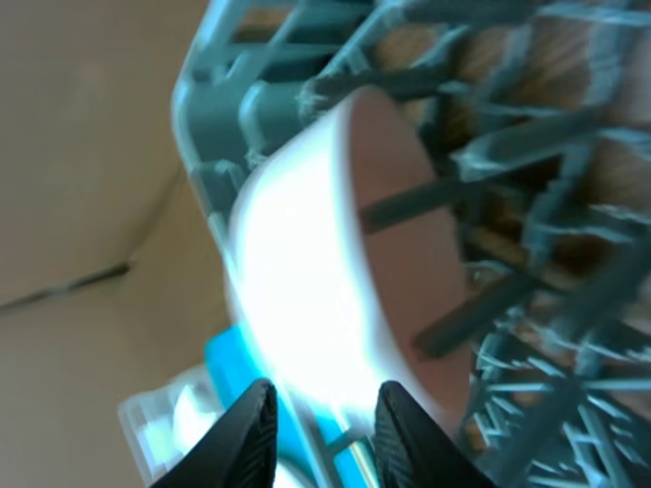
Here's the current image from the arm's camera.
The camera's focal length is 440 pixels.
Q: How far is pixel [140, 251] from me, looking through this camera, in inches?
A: I'd estimate 31.2 in.
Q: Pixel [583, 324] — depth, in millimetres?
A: 117 mm from the camera.
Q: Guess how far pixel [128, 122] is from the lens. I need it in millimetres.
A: Depth: 378 mm.
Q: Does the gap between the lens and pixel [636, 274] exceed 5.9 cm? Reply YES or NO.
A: YES
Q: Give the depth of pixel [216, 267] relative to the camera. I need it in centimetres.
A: Somewhere near 53.2 cm.
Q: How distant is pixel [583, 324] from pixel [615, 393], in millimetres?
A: ~104 mm
